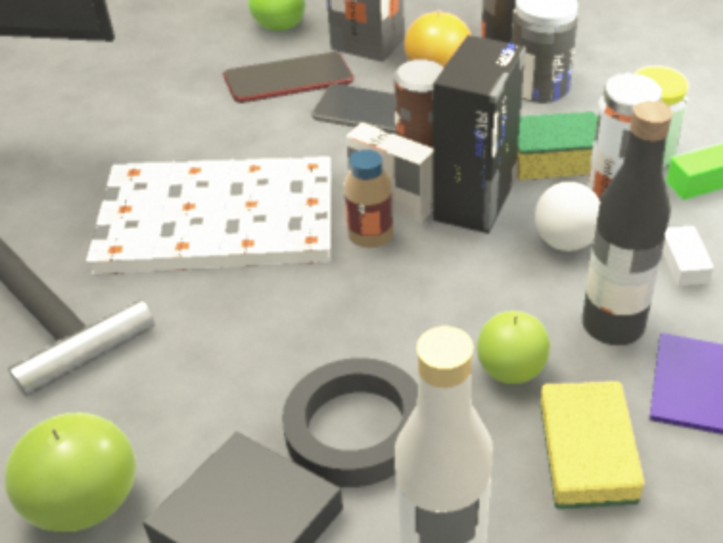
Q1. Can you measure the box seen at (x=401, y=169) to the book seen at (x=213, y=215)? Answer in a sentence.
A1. Taking depth into account, the box seen at (x=401, y=169) and the book seen at (x=213, y=215) are 18.5cm apart.

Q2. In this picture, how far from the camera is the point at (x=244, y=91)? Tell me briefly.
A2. The point at (x=244, y=91) sits 112.5cm from the camera.

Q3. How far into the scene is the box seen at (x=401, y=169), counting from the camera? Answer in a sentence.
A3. From the lens, the box seen at (x=401, y=169) is about 91.9cm away.

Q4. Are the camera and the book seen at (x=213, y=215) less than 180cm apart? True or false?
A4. true

